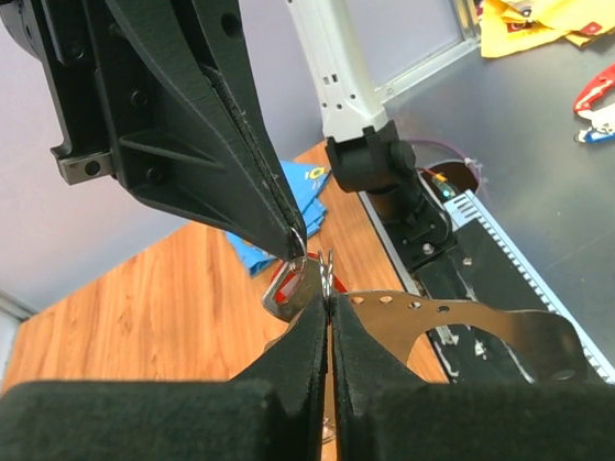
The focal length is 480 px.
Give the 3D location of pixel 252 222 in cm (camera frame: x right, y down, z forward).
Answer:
(-1.8, -0.3, 16.2)

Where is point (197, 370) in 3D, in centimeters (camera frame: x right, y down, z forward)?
(-14.6, 18.6, 63.5)

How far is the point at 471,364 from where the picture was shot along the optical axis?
0.456m

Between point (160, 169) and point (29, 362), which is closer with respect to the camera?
point (160, 169)

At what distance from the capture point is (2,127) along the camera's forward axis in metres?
0.763

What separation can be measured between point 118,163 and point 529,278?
16.89 inches

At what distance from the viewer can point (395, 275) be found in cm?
57.2

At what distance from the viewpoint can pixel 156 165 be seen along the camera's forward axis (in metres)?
0.186

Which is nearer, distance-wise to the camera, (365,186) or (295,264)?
(295,264)

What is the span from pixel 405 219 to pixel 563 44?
371 mm

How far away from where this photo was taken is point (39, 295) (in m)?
0.979

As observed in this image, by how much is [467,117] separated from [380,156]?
0.248m

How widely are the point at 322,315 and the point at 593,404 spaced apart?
0.092m

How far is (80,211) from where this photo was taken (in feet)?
2.888

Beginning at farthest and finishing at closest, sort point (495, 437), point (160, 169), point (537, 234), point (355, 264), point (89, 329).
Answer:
1. point (89, 329)
2. point (355, 264)
3. point (537, 234)
4. point (160, 169)
5. point (495, 437)

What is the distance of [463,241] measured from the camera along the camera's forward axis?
0.549m

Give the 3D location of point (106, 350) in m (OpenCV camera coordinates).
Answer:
(-0.319, 0.191, 0.763)

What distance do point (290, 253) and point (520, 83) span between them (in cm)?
64.5

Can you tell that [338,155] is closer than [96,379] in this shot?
Yes

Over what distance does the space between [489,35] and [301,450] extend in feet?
2.782

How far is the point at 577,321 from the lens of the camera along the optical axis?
429 mm

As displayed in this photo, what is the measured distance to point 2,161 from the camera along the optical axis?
2.610ft

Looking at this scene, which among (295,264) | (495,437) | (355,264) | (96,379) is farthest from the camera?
(96,379)
